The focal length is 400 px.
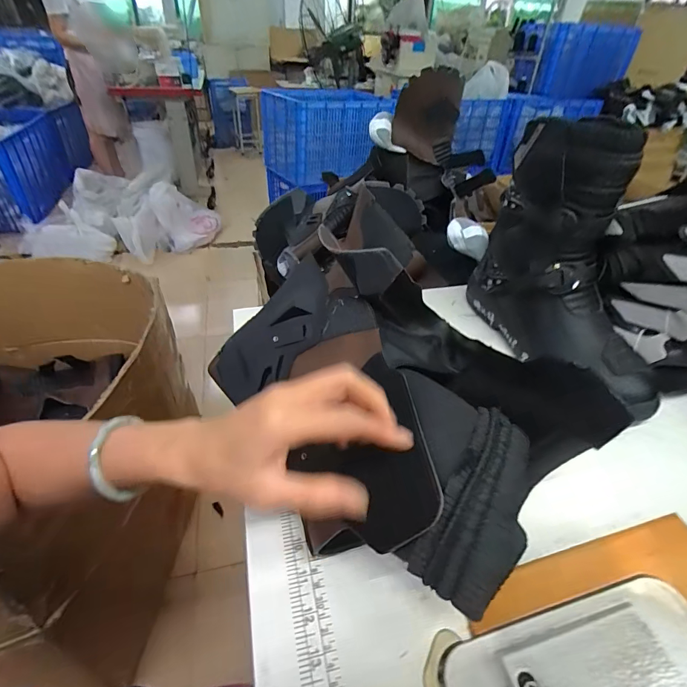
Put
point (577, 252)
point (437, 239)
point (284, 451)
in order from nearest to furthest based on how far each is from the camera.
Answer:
point (284, 451) < point (577, 252) < point (437, 239)

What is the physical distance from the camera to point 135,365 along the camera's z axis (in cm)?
71.6

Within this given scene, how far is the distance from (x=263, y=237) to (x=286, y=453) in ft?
3.224

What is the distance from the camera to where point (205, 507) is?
126.9 cm

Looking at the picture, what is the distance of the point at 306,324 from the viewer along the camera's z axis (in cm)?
37.5

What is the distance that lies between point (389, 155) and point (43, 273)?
88.9 centimetres

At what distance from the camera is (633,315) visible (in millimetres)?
485

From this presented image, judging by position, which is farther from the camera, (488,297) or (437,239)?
(437,239)

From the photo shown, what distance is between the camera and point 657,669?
0.798ft

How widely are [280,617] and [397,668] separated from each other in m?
0.086

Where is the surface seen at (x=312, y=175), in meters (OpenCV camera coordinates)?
(-0.213, -1.153, 2.723)

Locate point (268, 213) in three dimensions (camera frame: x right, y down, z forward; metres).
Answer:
(-0.205, -0.357, 1.090)

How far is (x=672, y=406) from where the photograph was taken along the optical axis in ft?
1.533

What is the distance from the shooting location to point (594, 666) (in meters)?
0.249

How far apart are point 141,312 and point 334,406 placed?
3.260 feet

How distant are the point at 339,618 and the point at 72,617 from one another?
0.631 m

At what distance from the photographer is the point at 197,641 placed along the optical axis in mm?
994

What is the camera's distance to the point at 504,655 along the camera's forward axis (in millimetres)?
262

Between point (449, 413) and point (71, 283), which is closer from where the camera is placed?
point (449, 413)

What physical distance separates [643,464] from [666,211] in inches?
11.37

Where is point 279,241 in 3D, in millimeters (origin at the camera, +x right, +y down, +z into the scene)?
(-180, -284, 1110)

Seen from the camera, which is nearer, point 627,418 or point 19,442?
point 627,418

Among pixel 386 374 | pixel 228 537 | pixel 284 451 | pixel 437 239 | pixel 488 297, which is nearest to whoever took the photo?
pixel 284 451
